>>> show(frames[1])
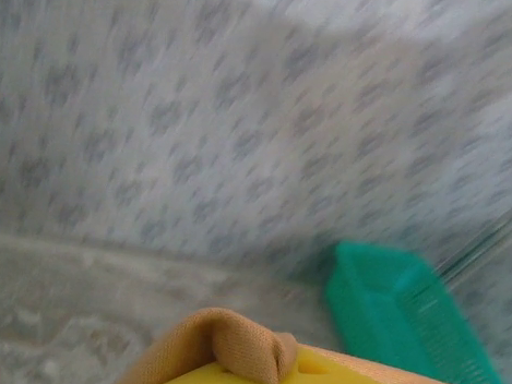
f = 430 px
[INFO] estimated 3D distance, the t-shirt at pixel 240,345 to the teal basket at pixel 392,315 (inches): 34.0
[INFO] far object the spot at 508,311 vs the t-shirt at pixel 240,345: spot at 508,311
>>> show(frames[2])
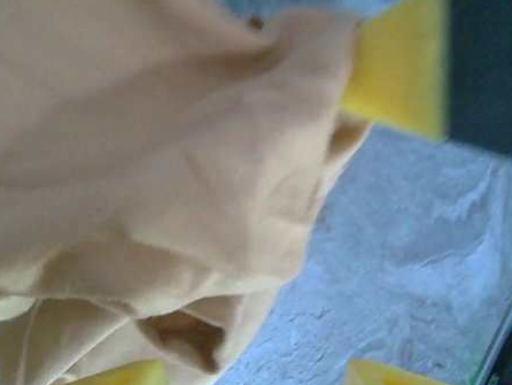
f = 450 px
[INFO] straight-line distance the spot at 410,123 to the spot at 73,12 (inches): 4.5
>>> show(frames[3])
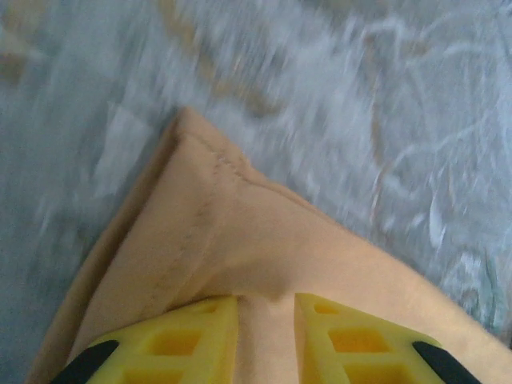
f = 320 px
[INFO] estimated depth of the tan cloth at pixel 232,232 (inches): 3.3
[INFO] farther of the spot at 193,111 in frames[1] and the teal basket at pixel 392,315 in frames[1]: teal basket at pixel 392,315 in frames[1]
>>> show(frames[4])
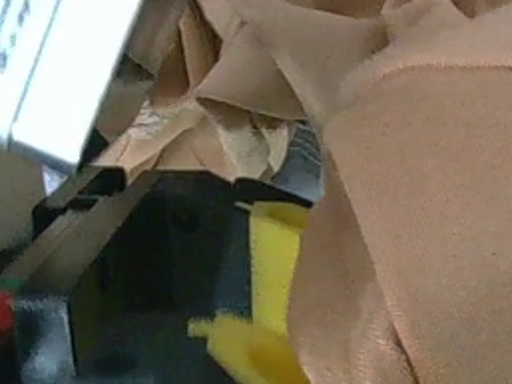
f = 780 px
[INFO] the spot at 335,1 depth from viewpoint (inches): 7.2
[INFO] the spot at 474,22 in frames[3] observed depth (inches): 5.7
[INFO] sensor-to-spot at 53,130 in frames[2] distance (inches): 5.4
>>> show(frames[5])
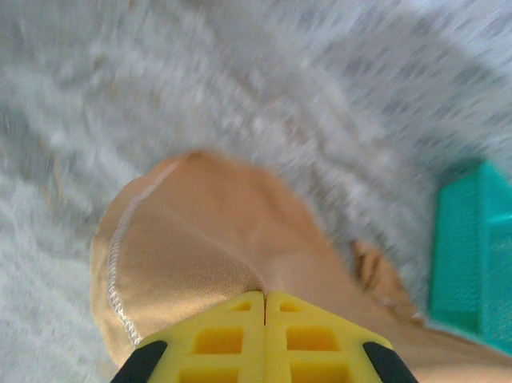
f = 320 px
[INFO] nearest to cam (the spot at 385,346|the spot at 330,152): spot at 385,346
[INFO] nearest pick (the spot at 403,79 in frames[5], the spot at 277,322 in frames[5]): spot at 277,322 in frames[5]
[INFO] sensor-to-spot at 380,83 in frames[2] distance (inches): 4.3
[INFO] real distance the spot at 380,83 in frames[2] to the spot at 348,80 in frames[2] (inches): 0.4
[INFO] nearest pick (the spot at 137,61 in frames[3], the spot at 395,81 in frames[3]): spot at 137,61 in frames[3]
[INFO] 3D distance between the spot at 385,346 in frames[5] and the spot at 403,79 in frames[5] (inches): 22.2
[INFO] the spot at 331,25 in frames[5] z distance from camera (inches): 19.1
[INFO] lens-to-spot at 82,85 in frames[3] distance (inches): 2.5
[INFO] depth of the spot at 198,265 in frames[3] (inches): 3.1
